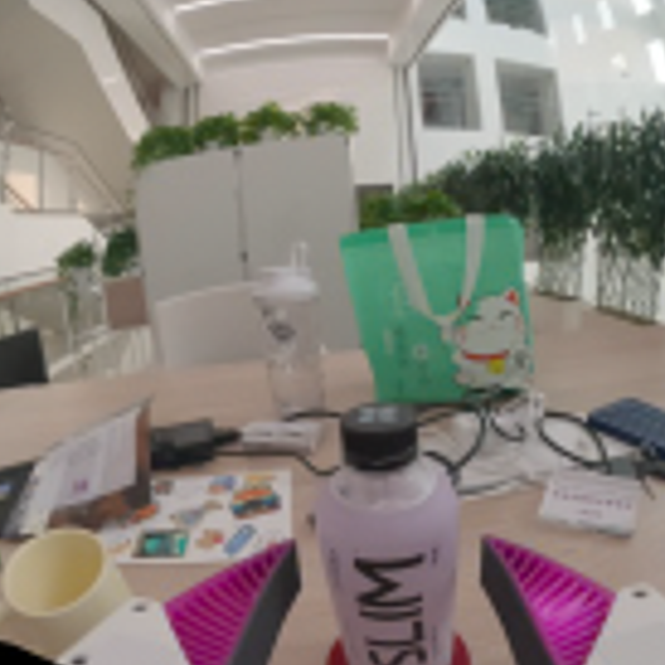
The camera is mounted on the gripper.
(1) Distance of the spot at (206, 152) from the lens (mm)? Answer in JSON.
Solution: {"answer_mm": 2759}
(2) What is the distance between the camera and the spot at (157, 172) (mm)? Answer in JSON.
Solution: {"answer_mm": 2750}
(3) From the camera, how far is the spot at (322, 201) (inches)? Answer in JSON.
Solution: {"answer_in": 113.1}
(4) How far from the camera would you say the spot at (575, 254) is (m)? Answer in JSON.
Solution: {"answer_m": 3.133}
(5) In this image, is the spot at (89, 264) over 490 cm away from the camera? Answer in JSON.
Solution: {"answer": false}
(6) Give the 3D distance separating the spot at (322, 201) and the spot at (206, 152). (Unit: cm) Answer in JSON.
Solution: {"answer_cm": 93.5}
